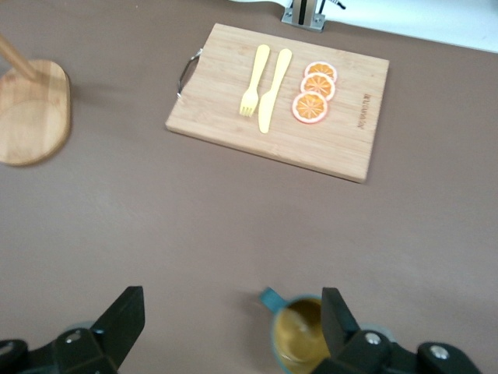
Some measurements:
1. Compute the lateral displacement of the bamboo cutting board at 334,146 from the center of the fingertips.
Right: 5.5 in
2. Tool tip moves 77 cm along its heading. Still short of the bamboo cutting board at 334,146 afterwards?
No
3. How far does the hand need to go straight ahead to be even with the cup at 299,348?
6.8 in
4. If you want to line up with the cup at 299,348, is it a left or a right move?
Right
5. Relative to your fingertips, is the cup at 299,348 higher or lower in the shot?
Lower
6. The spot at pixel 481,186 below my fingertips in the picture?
No
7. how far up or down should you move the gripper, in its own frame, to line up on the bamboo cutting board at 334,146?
Up: 4.1 in
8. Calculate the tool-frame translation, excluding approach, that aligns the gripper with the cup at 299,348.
Right: 2.6 in, down: 5.4 in
